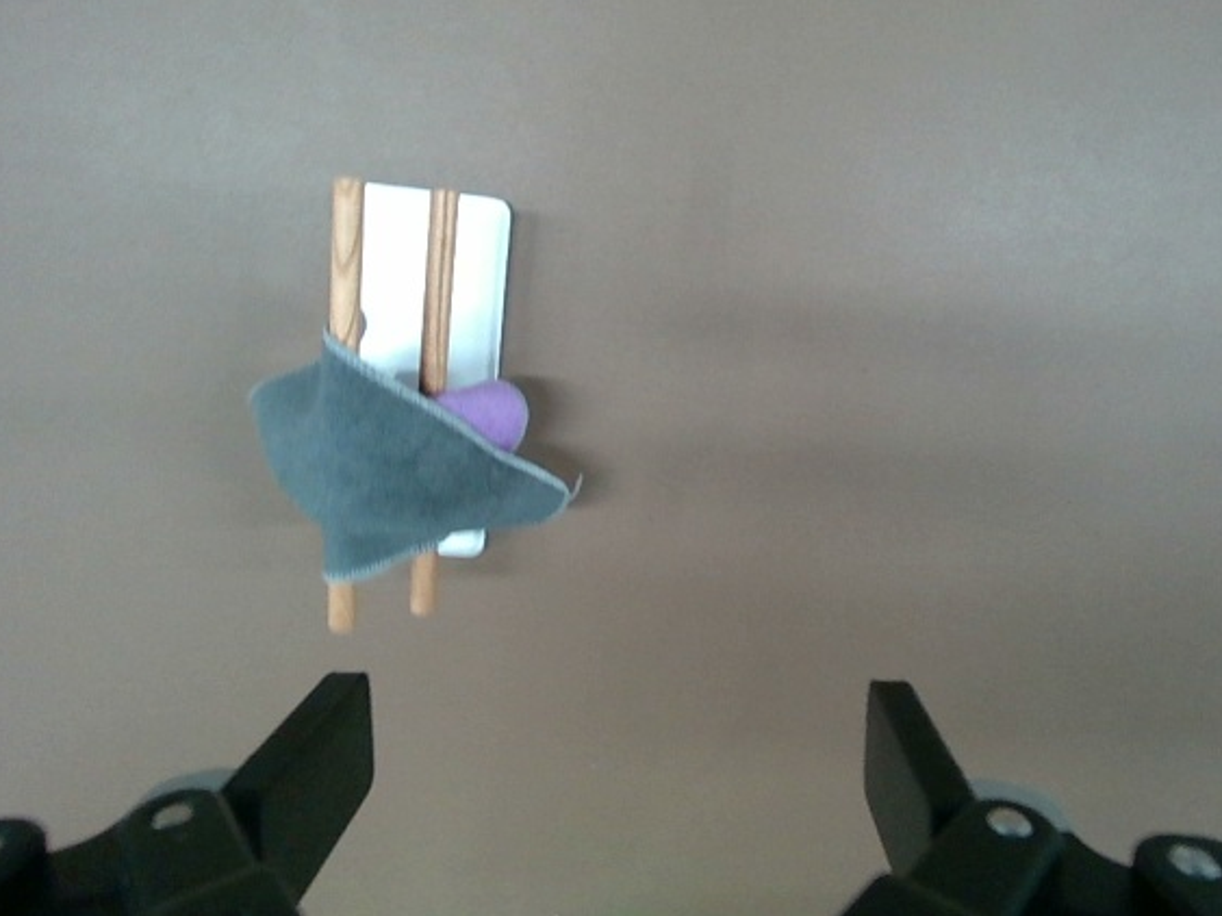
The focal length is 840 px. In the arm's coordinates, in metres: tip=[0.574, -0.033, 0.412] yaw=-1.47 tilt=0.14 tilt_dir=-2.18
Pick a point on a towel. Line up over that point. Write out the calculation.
Towel: pixel (367, 454)
Going straight down, the gripper lands at: (597, 393)
Error right in the image ~ -0.119 m
Error up in the image ~ -0.006 m
Image right, in the arm's axes = (cos(yaw), sin(yaw)) = (cos(-1.47), sin(-1.47)) = (0.101, -0.995)
Image up, in the arm's axes = (-sin(yaw), cos(yaw)) = (0.995, 0.101)
Move = error right * image right + error up * image up = -0.119 * (0.101, -0.995) + (-0.006) * (0.995, 0.101) = (-0.018, 0.118) m
Target = tip + move = (0.574, -0.033) + (-0.018, 0.118) = (0.556, 0.085) m
Distance to move = sqrt((-0.018)**2 + 0.118**2) = 0.119 m
Already lined up (within 0.02 m)? 0.119 >= 0.02, so no
